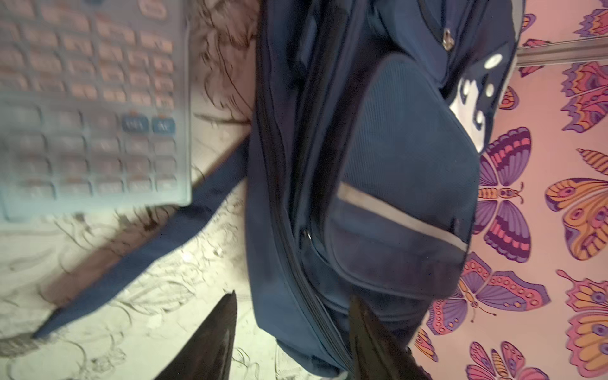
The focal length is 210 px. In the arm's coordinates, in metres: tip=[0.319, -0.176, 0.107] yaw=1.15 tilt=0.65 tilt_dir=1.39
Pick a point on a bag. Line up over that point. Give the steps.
Bag: pixel (378, 165)
Going straight down, the gripper lands at: (215, 220)
Error right in the picture ≈ 0.096 m
Error up in the picture ≈ 0.043 m
Picture right, in the arm's axes = (cos(yaw), sin(yaw)) = (cos(1.15), sin(1.15)) = (0.408, 0.913)
Picture up, in the arm's axes = (-sin(yaw), cos(yaw)) = (-0.913, 0.408)
Move = error right × picture right + error up × picture up = 0.096 × (0.408, 0.913) + 0.043 × (-0.913, 0.408) = (0.000, 0.105) m
New position = tip + move = (0.319, -0.176) + (0.000, 0.105) = (0.319, -0.071) m
Distance to move = √(0.000² + 0.105²) = 0.105 m
Lined up before the move (within 0.02 m)? 0.105 ≥ 0.02, so no
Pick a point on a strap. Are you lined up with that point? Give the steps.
Strap: pixel (148, 256)
Going straight down, the gripper lands at: (215, 220)
Error right in the picture ≈ -0.046 m
Error up in the picture ≈ -0.009 m
Picture right, in the arm's axes = (cos(yaw), sin(yaw)) = (cos(1.15), sin(1.15)) = (0.408, 0.913)
Picture up, in the arm's axes = (-sin(yaw), cos(yaw)) = (-0.913, 0.408)
Move = error right × picture right + error up × picture up = -0.046 × (0.408, 0.913) + (-0.009) × (-0.913, 0.408) = (-0.011, -0.046) m
New position = tip + move = (0.319, -0.176) + (-0.011, -0.046) = (0.308, -0.222) m
Distance to move = √((-0.011)² + (-0.046)²) = 0.047 m
Lined up (within 0.02 m)? 0.047 ≥ 0.02, so no
